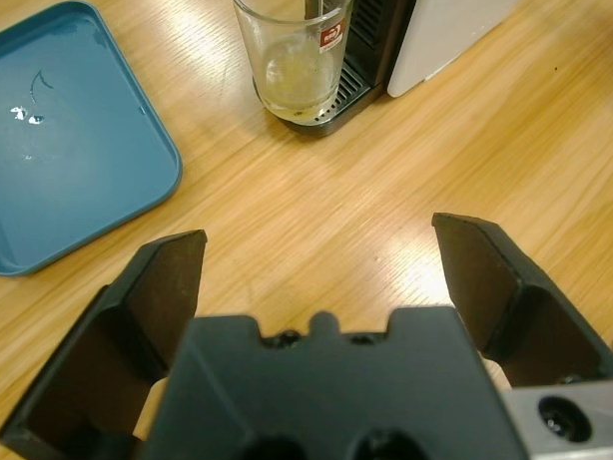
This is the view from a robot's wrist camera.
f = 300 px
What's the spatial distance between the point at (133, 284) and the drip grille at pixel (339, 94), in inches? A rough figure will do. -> 9
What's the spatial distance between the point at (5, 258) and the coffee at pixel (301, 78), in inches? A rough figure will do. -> 10
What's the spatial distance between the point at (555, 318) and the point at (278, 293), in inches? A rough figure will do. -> 7
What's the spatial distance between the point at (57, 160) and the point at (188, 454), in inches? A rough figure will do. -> 12
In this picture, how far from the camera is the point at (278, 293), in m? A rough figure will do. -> 0.23
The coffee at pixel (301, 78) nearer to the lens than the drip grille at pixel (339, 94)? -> Yes.
